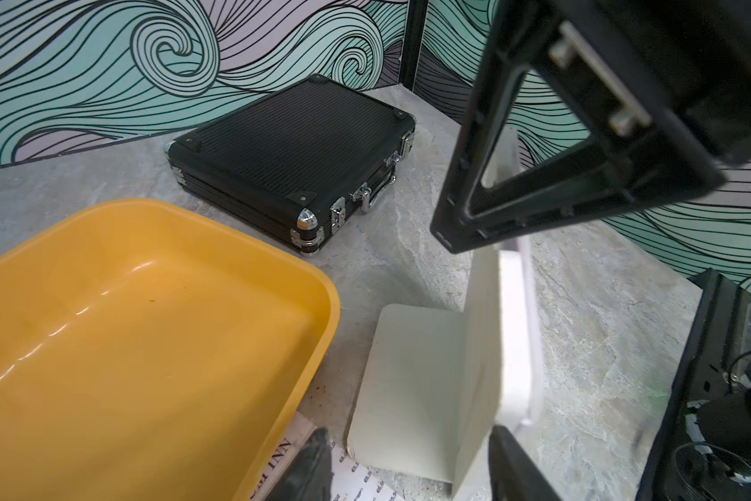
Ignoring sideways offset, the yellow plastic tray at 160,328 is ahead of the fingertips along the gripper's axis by 0.16 m.
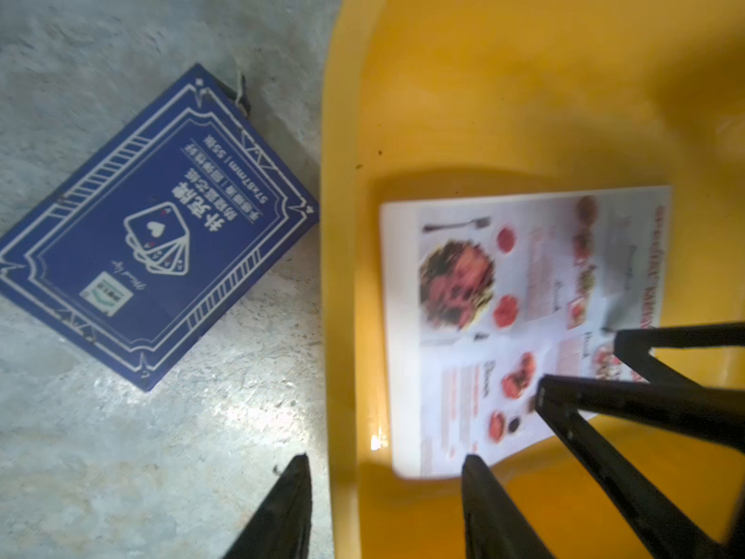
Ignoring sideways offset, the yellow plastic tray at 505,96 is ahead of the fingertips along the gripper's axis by 0.10 m.
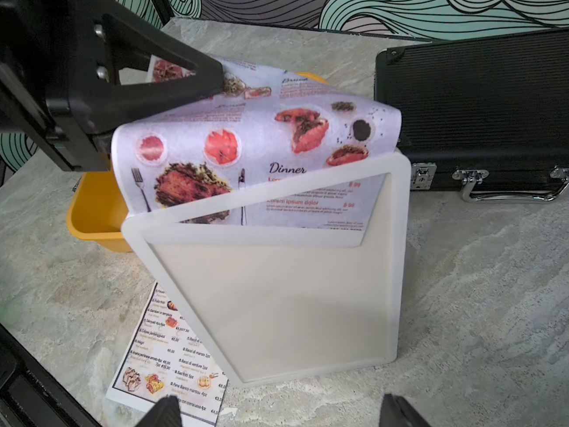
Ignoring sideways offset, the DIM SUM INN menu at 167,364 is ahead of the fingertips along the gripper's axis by 0.19 m.
